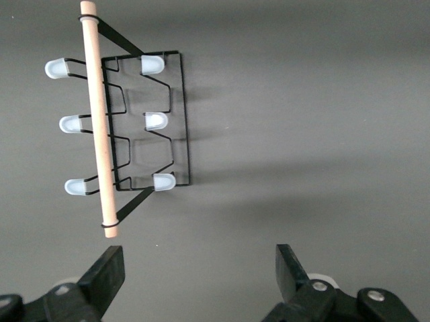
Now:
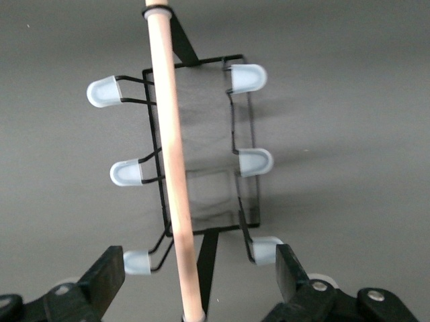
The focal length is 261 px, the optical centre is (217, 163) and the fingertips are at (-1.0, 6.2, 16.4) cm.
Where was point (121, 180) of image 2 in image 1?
[67, 129]
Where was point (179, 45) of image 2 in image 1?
[121, 41]
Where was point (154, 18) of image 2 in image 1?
[85, 23]
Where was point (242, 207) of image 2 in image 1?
[176, 170]
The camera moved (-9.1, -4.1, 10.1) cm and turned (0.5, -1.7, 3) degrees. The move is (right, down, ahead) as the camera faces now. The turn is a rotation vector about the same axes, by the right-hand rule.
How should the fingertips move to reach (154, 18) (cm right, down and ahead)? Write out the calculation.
Match in image 1: (85, 23)
Lens distortion: small
With the camera's turn undone = (85, 23) rotated by (-0.5, 1.7, -3) degrees = (88, 35)
Disparity in x = 88 − 154 = -66 px
Pixels from centre = 88 − 217 = -129 px
Depth = (focal length × move right − pixels from centre × move ahead) ÷ disparity = (261 × (-9.1) − (-129) × 10.1) ÷ (-66) = (-2375.1 − (-1302.9)) ÷ (-66) = -1072.2 ÷ (-66) = 16.2 cm
Right of the camera = (x − centre x) × depth ÷ focal length = (154 − 217) × 16.2 ÷ 261 = -3.9 cm
Down from the camera = (y − centre y) × depth ÷ focal length = (18 − 163) × 16.2 ÷ 261 = -9.0 cm
Offset = (right, down, depth) − fingertips = (-3.9, -9.0, 16.2) − (-1.0, 6.2, 16.4) = (-2.9, -15.2, -0.2) cm
Would the fingertips close on that exact spot? no
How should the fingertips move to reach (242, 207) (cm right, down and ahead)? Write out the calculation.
Match in image 1: (176, 170)
Lens distortion: small
With the camera's turn undone = (176, 170) rotated by (-0.5, 1.7, -3) degrees = (184, 174)
Disparity in x = 184 − 242 = -58 px
Pixels from centre = 184 − 217 = -33 px
Depth = (focal length × move right − pixels from centre × move ahead) ÷ disparity = (261 × (-9.1) − (-33) × 10.1) ÷ (-58) = (-2375.1 − (-333.3)) ÷ (-58) = -2041.8 ÷ (-58) = 35.2 cm
Right of the camera = (x − centre x) × depth ÷ focal length = (242 − 217) × 35.2 ÷ 261 = 3.4 cm
Down from the camera = (y − centre y) × depth ÷ focal length = (207 − 163) × 35.2 ÷ 261 = 5.9 cm
Offset = (right, down, depth) − fingertips = (3.4, 5.9, 35.2) − (-1.0, 6.2, 16.4) = (4.4, -0.3, 18.8) cm
Would the fingertips close on that exact spot? no
